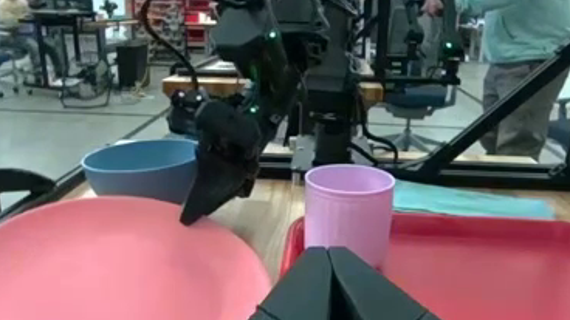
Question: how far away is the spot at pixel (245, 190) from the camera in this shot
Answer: 23.0 inches.

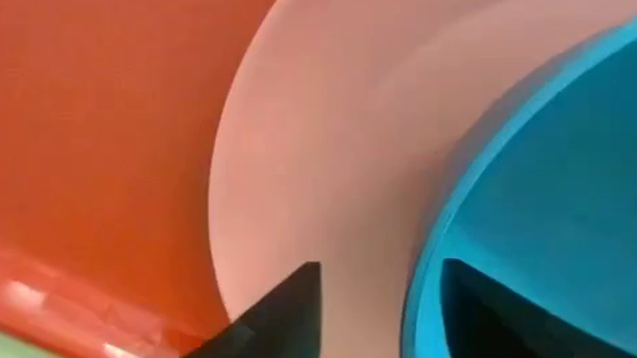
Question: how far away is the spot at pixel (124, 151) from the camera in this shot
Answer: 6.6 inches.

